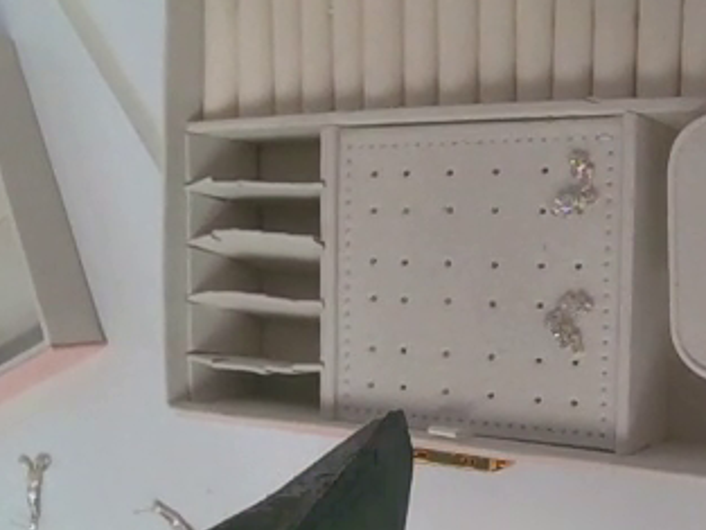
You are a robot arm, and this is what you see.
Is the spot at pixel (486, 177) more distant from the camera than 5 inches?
Yes.
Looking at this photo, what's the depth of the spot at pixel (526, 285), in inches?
11.4 inches.
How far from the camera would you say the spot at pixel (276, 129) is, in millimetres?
349 millimetres.
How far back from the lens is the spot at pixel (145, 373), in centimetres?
49.9 centimetres.
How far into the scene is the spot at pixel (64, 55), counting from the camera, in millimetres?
529 millimetres.
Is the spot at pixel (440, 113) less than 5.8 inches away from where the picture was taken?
No.
